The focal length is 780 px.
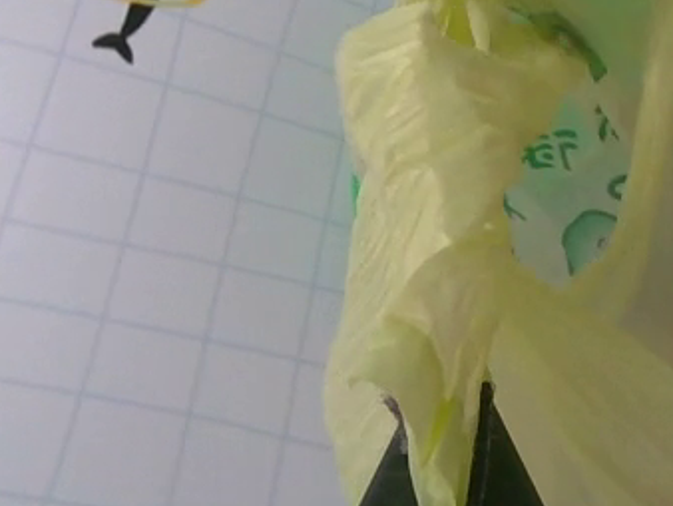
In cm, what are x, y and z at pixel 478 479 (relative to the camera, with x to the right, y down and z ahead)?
(1.3, 2.1, 7.4)

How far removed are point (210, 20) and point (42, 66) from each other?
0.146 meters

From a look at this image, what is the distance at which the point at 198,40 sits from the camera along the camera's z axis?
0.712 m

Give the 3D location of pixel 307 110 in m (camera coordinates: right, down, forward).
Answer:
(-0.026, -0.133, 0.729)

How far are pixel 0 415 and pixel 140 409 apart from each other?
102mm

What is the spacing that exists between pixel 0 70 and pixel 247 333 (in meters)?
0.300

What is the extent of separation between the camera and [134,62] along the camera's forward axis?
0.697 metres

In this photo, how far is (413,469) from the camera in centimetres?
7.6

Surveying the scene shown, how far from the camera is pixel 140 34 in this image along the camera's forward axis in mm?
700

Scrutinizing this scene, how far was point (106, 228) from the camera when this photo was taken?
0.681m

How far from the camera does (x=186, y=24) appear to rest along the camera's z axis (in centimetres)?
71.0

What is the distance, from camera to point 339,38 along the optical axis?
0.743 m

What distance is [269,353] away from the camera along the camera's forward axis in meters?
0.704

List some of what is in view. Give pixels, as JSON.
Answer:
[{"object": "bunched pale yellow handle strip", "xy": [423, 347]}]

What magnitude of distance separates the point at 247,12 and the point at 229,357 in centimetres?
31.2
